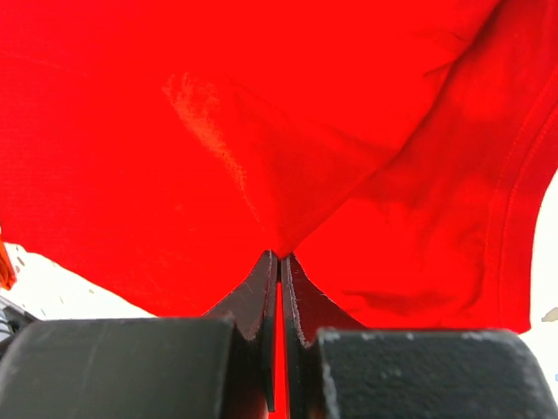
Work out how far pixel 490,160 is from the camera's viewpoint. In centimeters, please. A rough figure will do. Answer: About 17 cm from the camera.
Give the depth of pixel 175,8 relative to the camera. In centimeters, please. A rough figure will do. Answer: It's roughly 22 cm from the lens.
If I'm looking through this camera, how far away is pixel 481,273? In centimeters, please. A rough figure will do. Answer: It's about 19 cm away.
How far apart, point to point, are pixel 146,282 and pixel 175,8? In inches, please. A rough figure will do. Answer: Approximately 11 in.
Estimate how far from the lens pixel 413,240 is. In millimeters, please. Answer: 204 mm or so.
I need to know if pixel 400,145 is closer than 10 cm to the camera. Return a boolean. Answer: False
